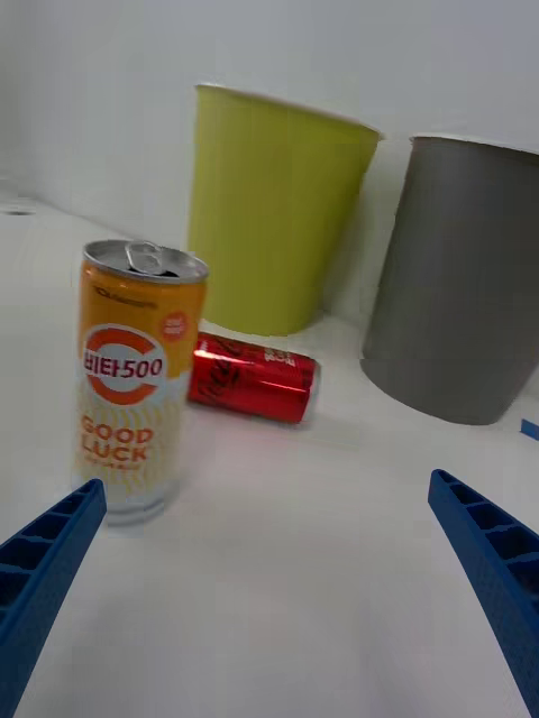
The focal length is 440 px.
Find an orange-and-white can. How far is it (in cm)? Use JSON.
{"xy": [137, 383], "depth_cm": 18.3}
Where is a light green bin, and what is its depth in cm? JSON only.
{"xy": [275, 213], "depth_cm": 42.5}
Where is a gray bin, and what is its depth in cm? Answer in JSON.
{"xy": [460, 281], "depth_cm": 35.9}
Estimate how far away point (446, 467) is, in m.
0.340
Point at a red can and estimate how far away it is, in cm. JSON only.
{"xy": [252, 377], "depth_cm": 31.4}
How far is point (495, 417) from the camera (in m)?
0.425
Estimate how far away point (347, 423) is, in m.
0.367
